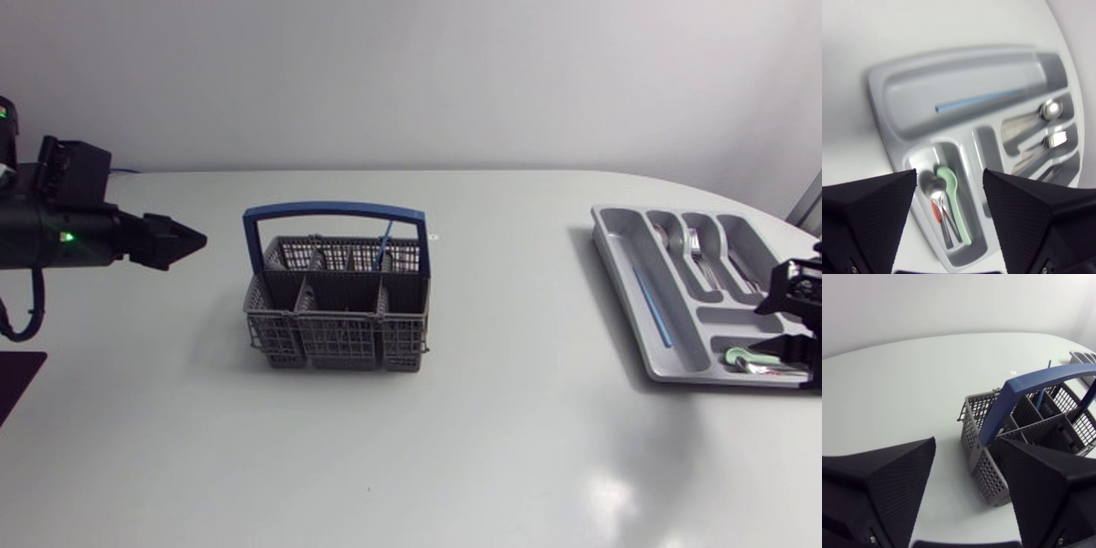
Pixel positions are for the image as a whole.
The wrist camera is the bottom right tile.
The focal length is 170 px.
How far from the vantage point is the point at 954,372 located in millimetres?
470

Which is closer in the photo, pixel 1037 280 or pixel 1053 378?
pixel 1053 378

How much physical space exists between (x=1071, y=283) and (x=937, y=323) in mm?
740

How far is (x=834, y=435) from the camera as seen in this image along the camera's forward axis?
305 millimetres

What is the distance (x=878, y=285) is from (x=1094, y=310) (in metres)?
1.247

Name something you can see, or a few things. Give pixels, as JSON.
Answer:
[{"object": "basket", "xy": [1036, 419]}]

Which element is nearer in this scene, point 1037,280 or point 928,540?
point 928,540

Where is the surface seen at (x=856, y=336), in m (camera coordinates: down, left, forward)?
(-0.251, 0.364, 0.487)

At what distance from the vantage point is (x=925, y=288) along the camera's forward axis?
1.491 feet

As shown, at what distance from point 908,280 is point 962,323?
10.78 inches

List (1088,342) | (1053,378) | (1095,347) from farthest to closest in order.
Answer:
(1095,347), (1088,342), (1053,378)

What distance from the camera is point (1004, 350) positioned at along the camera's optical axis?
1.897ft

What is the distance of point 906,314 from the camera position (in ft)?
1.652

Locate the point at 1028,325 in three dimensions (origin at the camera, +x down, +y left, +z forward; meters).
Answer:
(-0.415, -0.339, 0.717)

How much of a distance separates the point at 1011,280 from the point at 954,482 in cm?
70.7

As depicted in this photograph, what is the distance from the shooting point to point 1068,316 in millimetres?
741

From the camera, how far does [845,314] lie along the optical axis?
0.407 metres

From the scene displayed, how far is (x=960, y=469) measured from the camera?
0.301 metres
